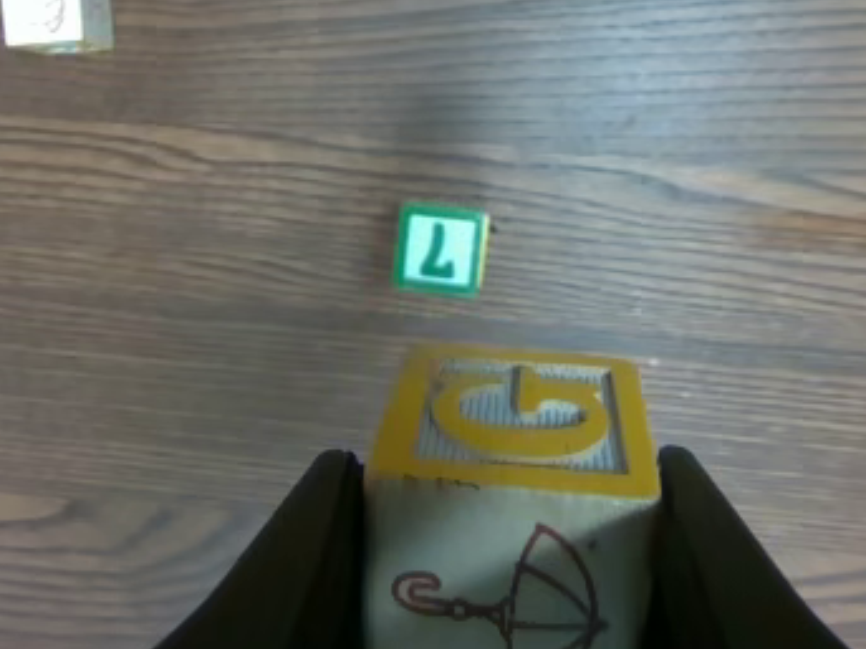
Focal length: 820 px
Find the true width of the green-sided wooden cube seen at (443, 241). I need it in mm. Roughly is fine. Spell it out.

thirty-one millimetres

Estimate the camera's range to the green-sided wooden cube seen at (443, 241). I need it in mm. Roughly is fine. Spell it out.

two hundred eighty-two millimetres

